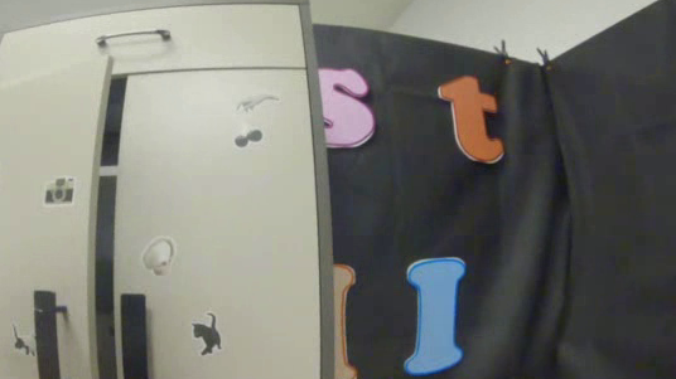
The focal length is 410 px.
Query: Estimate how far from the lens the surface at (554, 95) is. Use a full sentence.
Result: Looking through the camera, the surface at (554, 95) is about 46.3 in away.
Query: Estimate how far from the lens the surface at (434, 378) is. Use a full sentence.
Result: Looking through the camera, the surface at (434, 378) is about 33.8 in away.
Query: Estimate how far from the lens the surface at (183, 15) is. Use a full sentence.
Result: Looking through the camera, the surface at (183, 15) is about 21.8 in away.
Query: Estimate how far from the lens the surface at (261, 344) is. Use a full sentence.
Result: Looking through the camera, the surface at (261, 344) is about 17.2 in away.
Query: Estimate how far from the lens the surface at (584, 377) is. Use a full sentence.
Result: Looking through the camera, the surface at (584, 377) is about 33.4 in away.
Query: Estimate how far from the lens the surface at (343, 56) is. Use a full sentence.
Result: Looking through the camera, the surface at (343, 56) is about 40.1 in away.
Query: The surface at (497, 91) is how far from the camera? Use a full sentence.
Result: In this image, the depth of the surface at (497, 91) is roughly 45.3 in.
